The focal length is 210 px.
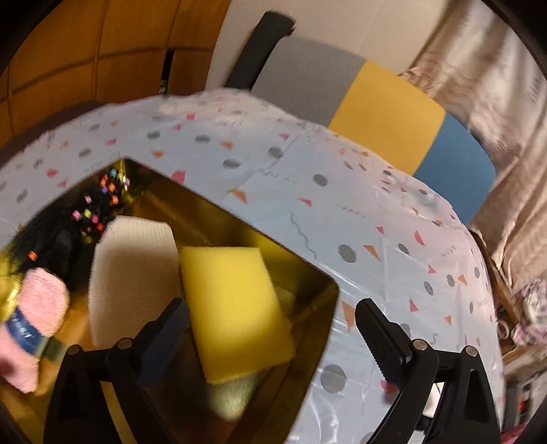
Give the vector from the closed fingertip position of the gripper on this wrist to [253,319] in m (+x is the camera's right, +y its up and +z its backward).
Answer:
(-0.014, -0.022, -0.015)

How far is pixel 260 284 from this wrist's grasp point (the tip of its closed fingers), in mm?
39

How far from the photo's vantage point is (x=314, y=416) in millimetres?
136

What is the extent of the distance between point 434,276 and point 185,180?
1.586 feet

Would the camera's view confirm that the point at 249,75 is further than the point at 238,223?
Yes

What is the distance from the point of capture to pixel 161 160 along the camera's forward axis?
28.4cm

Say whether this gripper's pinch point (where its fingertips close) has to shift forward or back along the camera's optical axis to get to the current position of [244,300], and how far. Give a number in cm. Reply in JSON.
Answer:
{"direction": "forward", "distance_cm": 2.1}

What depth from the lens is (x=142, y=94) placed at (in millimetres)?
723

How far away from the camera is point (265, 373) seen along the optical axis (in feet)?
0.502

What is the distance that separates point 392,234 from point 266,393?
0.375 meters

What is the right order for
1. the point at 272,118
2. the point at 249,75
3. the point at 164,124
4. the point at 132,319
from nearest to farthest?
the point at 132,319 → the point at 164,124 → the point at 272,118 → the point at 249,75

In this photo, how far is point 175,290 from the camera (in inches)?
6.19

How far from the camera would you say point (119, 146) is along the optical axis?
280 millimetres

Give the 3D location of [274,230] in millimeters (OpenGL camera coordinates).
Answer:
(3, 10, -262)

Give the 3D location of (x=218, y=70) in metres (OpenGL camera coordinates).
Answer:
(-0.339, 1.069, -0.988)

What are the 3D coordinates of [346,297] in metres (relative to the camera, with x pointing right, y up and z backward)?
(0.088, -0.070, -0.233)

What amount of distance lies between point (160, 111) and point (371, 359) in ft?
2.181

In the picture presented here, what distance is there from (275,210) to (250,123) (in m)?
0.271

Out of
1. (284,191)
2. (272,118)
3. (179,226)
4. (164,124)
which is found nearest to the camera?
(179,226)

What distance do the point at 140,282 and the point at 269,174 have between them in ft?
0.879

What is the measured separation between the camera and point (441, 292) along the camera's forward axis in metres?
0.309

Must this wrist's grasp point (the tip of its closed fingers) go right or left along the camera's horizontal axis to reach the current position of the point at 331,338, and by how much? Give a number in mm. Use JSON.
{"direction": "right", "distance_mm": 61}

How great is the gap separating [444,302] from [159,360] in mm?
454

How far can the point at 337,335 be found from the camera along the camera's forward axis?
0.649 ft

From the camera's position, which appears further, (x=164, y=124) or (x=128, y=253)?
(x=164, y=124)

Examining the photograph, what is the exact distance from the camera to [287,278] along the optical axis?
196mm

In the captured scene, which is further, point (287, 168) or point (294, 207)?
point (287, 168)
